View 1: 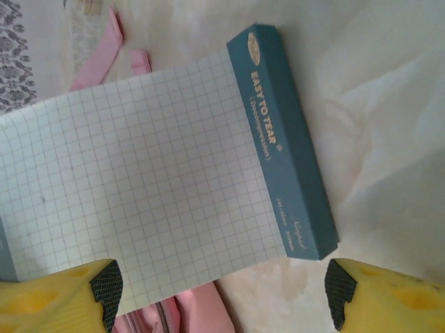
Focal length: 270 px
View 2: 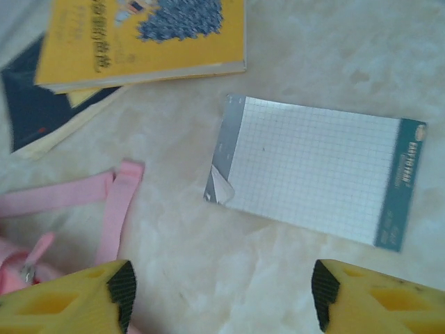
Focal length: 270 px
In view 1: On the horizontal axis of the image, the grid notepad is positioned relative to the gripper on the left.
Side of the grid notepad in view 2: right.
